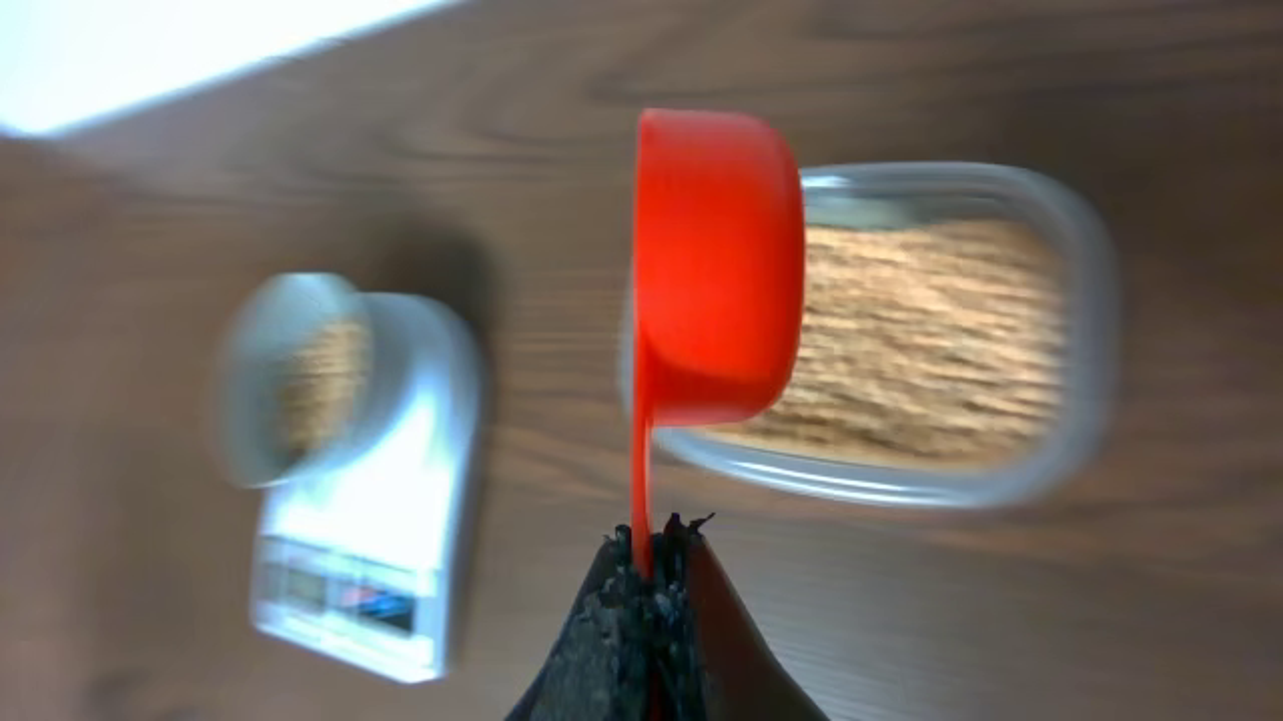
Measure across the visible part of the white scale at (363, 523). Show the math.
True size ≈ 22.3 cm
Edge pixels: (342, 660), (400, 294)
Size in the image = √((400 − 342)² + (660 − 294)²) = 371 px
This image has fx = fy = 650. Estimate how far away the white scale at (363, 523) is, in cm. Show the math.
Distance = focal length × true size / size in the image = 650 × 22.3 / 371 = 39.1 cm
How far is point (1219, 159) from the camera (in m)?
0.249
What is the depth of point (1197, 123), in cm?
25.5
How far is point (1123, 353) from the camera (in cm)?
25.1
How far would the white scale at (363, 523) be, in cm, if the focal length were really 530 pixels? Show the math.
Distance = focal length × true size / size in the image = 530 × 22.3 / 371 = 31.9 cm
